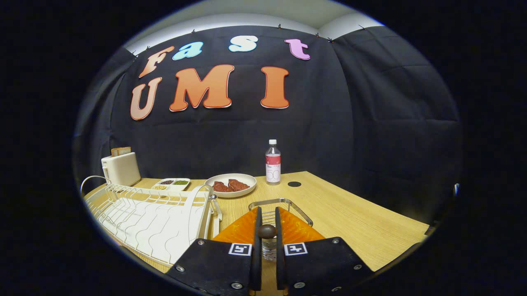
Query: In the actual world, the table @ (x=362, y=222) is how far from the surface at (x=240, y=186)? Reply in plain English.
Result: About 39.1 centimeters, straight-line.
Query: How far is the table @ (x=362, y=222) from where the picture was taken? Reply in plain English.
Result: It's roughly 19.4 centimeters from the lens.
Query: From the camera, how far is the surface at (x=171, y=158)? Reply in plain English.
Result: Roughly 57.8 centimeters.
